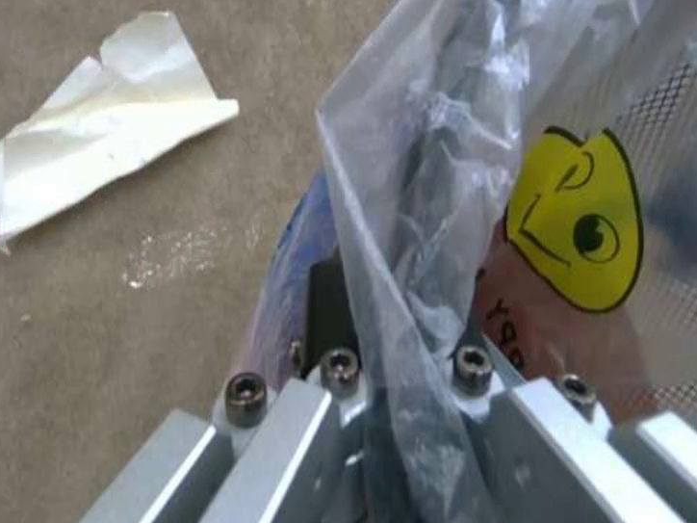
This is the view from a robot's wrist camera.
* **the spot at 141,405 depth (from camera):** 0.420 m
* **the spot at 97,310 depth (from camera):** 0.436 m
* **the spot at 254,78 depth (from camera):** 0.587 m
